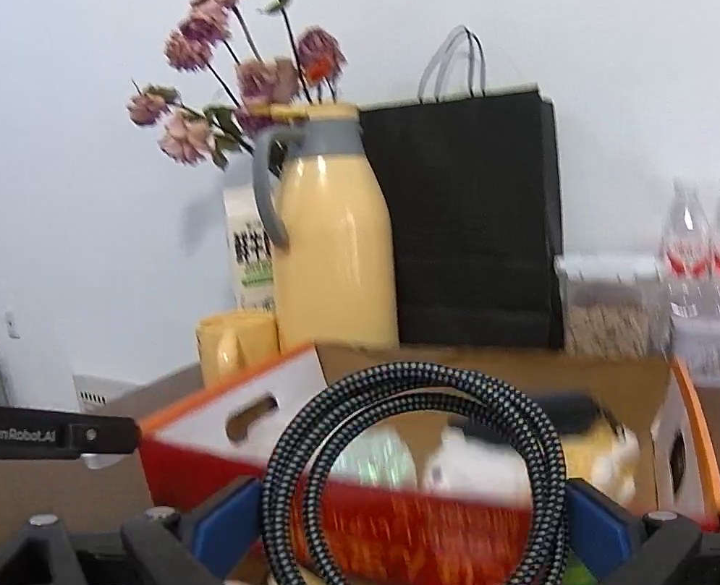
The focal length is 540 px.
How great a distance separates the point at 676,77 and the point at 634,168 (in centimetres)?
14.0

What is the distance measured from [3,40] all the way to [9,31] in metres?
0.05

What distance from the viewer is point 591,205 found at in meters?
0.66

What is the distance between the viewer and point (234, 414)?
39.5 cm

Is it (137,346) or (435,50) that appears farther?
(137,346)

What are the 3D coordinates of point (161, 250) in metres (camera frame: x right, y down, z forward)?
(-0.413, -0.094, 1.066)

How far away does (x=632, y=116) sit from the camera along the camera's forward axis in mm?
608

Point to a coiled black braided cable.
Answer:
[412,414]

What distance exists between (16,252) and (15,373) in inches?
17.44

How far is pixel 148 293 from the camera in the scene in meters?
1.11

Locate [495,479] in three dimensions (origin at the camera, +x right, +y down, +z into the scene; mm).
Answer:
(72, 100, 269)

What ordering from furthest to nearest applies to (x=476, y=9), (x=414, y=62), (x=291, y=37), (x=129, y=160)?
(x=129, y=160)
(x=291, y=37)
(x=414, y=62)
(x=476, y=9)

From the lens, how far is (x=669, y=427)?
327mm

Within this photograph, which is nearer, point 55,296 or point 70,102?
point 70,102

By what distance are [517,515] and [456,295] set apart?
0.46 m

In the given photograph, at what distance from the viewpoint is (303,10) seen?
2.677 feet

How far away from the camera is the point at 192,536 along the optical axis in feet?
0.31

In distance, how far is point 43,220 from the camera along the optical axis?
130.5 cm
